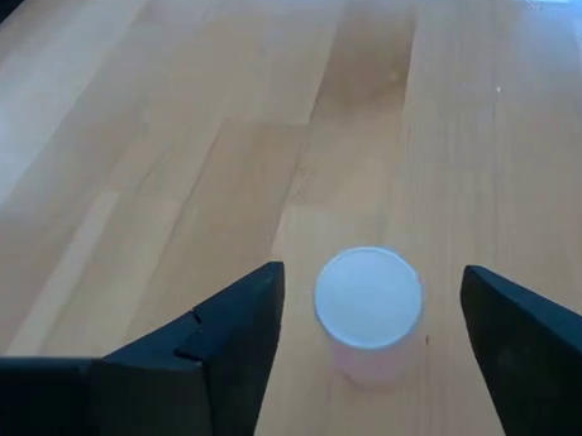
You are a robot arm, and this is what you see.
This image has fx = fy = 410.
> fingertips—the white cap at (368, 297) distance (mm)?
about 9 millimeters
